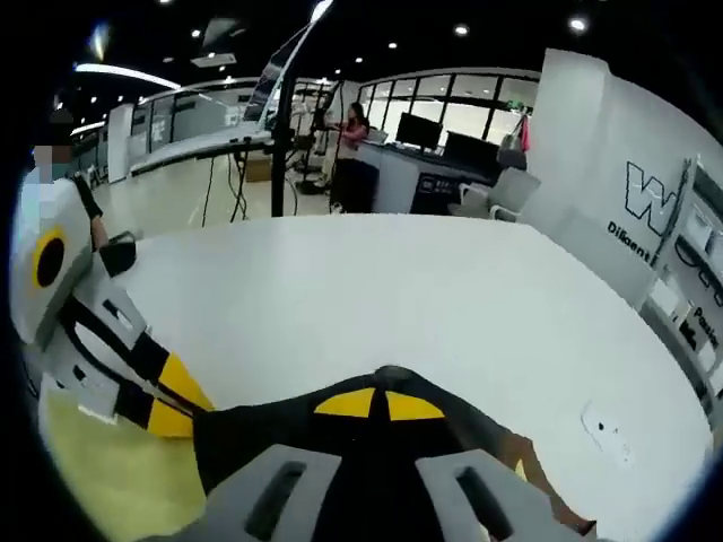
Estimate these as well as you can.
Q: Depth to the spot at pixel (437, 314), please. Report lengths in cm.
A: 23.9
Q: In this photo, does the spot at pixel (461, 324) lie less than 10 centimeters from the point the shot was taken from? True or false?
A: false
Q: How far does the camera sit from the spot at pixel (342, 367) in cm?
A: 17.1
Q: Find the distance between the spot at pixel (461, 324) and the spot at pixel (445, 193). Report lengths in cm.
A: 192.3
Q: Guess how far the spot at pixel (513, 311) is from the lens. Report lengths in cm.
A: 26.9
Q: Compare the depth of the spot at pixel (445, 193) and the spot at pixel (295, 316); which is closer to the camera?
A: spot at pixel (295, 316)
